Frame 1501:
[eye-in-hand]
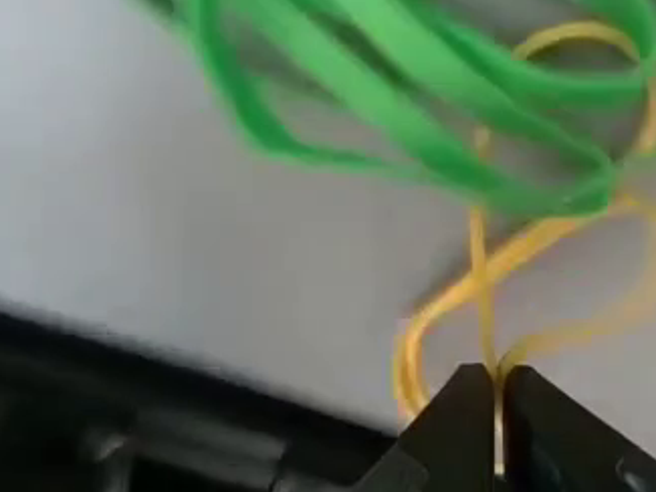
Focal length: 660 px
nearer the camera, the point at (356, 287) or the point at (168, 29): The point at (168, 29)
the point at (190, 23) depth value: 87mm
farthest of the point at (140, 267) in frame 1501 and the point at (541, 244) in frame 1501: The point at (140, 267) in frame 1501
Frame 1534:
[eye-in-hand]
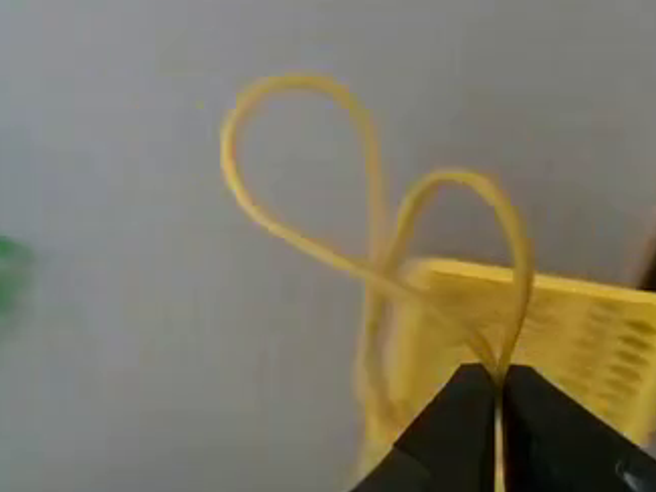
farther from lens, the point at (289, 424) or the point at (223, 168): The point at (289, 424)
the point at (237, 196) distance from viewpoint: 260mm
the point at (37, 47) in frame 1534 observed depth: 243mm
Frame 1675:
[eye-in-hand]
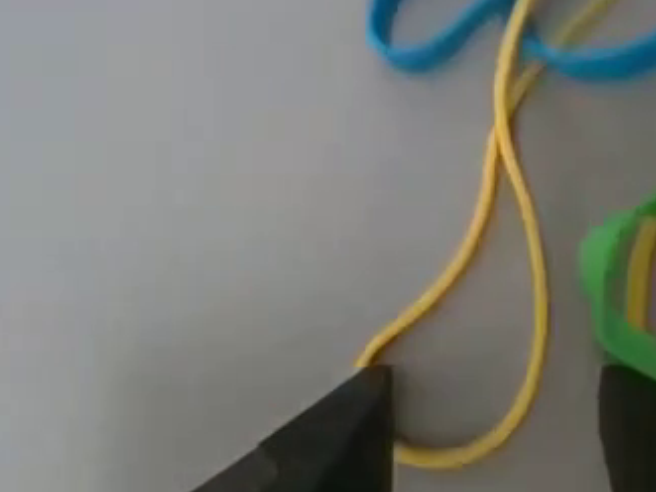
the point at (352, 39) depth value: 115mm
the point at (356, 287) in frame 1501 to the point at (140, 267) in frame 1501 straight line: 41mm
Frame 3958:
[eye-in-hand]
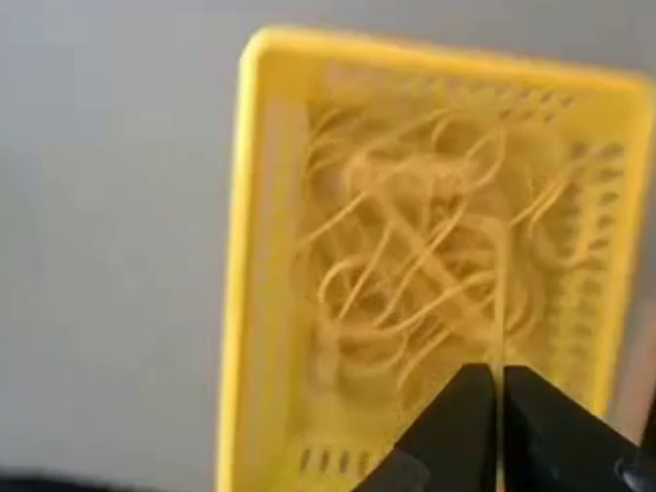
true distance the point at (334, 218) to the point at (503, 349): 76mm
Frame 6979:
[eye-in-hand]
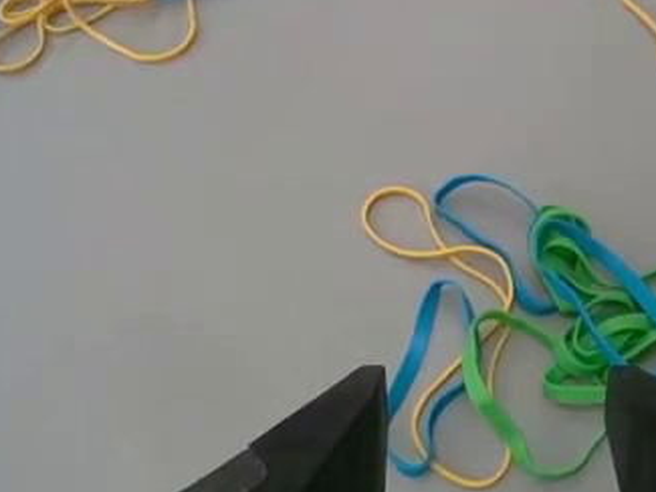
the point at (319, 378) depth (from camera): 246mm
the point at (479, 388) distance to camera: 225mm
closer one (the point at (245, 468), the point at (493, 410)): The point at (245, 468)
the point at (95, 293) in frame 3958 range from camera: 250mm
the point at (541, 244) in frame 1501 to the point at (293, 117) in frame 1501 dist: 44mm
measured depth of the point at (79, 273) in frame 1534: 267mm
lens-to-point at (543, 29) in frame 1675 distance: 108mm
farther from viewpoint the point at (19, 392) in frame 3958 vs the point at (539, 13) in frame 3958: The point at (19, 392) in frame 3958
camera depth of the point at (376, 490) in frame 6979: 92mm
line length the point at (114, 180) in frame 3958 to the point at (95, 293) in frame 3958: 41mm
